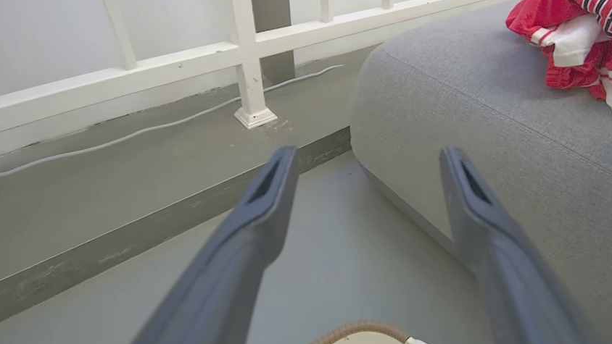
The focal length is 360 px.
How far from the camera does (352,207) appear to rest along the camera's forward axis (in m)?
0.700

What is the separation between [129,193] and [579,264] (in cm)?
67.0

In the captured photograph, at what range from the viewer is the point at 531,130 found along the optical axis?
357 millimetres

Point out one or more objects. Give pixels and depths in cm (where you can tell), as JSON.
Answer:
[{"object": "grey seat", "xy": [546, 194], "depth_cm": 34.8}, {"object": "white cable", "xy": [111, 143]}, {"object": "white railing", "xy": [241, 42], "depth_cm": 67.4}]

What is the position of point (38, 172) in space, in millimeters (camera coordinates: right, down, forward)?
(-487, -1, 708)

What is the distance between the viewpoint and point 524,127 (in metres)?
0.362

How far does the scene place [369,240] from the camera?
64.3cm

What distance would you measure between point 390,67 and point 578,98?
0.245 m

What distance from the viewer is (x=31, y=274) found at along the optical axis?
1.846ft

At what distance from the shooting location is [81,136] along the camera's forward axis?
31.10 inches

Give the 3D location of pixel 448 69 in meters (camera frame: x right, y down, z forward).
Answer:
(0.189, -0.136, 0.441)

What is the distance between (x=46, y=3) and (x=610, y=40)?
0.909 m

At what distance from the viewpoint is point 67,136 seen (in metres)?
0.793

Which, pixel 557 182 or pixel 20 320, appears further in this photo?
pixel 20 320

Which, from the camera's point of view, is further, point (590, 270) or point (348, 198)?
point (348, 198)

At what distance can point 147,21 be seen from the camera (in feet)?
2.610

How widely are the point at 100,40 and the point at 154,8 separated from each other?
12.9cm

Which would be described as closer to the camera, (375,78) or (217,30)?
(375,78)
